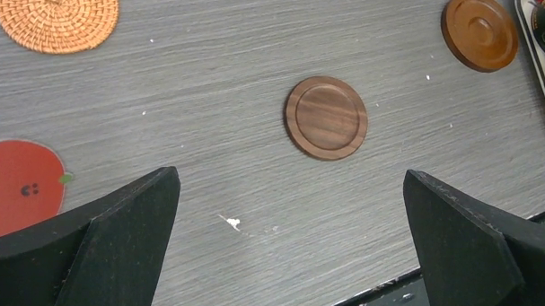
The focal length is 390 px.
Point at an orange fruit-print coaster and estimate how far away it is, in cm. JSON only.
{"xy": [4, 188], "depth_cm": 30.2}
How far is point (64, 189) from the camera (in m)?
0.315
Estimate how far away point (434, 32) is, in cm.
47.7
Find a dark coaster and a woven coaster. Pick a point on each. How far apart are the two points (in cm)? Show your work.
Dark coaster: at (324, 111), depth ≈ 39.7 cm
Woven coaster: at (55, 2), depth ≈ 34.7 cm
Offset across the image ≈ 26.5 cm
Depth offset = 39.7 - 34.7 = 5.0 cm
Straight-line distance = √(offset across the image² + depth offset²) = √(26.5² + 5.0²) = 27.0 cm
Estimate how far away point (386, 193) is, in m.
0.400
